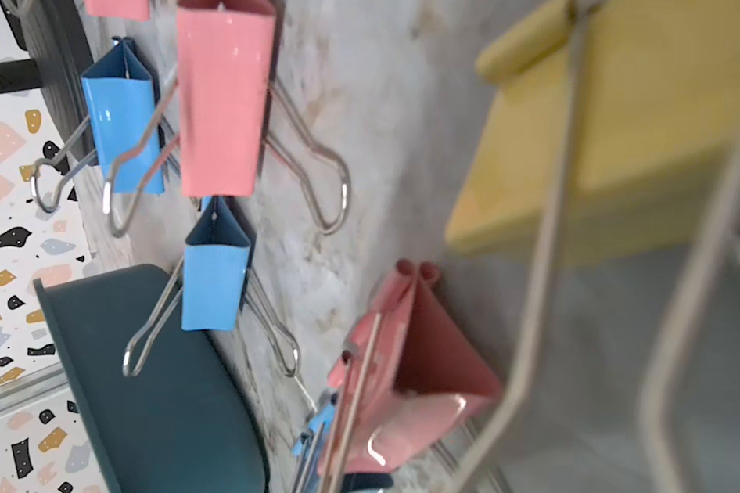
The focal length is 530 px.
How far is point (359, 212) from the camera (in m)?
0.114
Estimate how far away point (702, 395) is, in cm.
6.3
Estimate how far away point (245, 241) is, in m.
0.169
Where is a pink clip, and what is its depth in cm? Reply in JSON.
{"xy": [227, 16], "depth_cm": 10.7}
